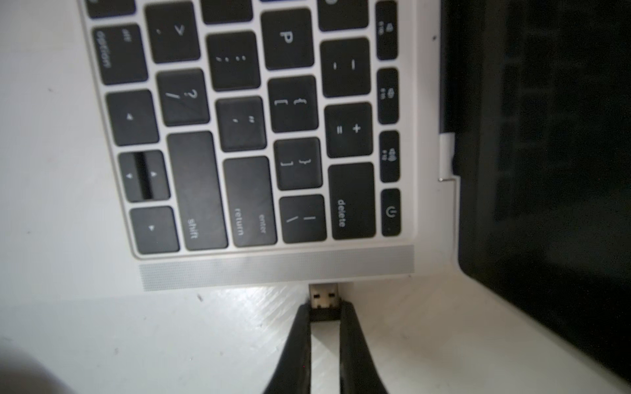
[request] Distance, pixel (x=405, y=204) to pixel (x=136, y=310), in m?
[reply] 0.117 m.
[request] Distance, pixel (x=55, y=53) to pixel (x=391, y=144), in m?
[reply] 0.115 m.
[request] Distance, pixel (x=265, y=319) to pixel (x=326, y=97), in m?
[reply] 0.088 m.
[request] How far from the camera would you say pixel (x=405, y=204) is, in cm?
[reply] 8.3 cm.
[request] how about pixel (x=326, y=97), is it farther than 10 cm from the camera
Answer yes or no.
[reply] No.
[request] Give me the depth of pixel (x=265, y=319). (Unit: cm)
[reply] 9.6 cm.
